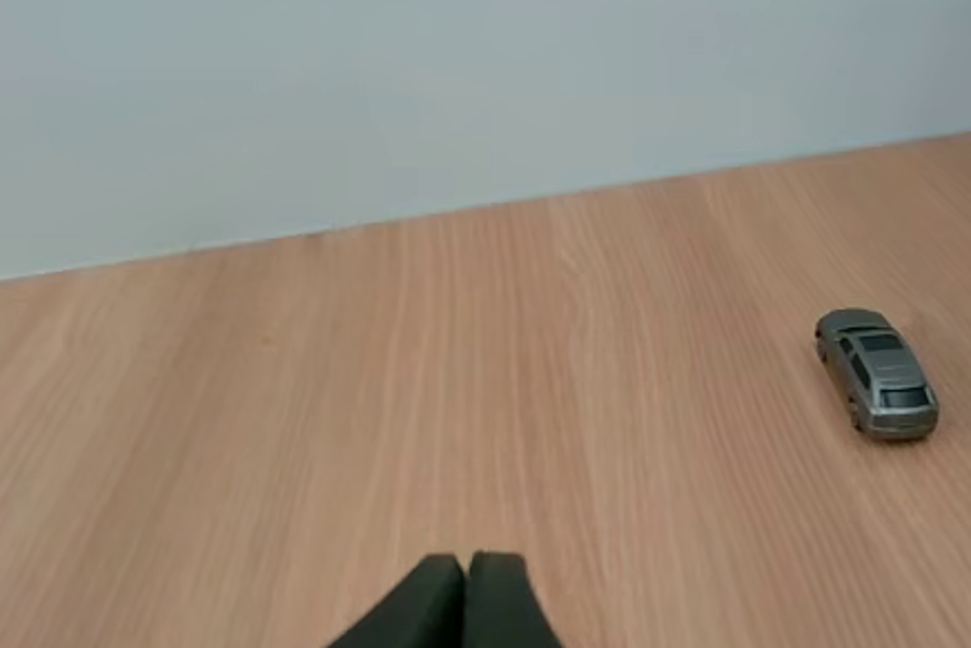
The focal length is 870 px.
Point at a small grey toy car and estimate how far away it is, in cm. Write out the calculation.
Location: (865, 355)
Opposite edges: (843, 390), (913, 356)
Apparent span = sqrt((913 - 843)^2 + (390 - 356)^2) = 78 px
Real span: about 2.7 cm
Distance from the camera = focal length * real span / apparent span = 870 * 2.7 / 78 = 30.1 cm
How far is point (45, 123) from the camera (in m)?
0.431
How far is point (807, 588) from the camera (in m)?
0.254
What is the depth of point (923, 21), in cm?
44.7
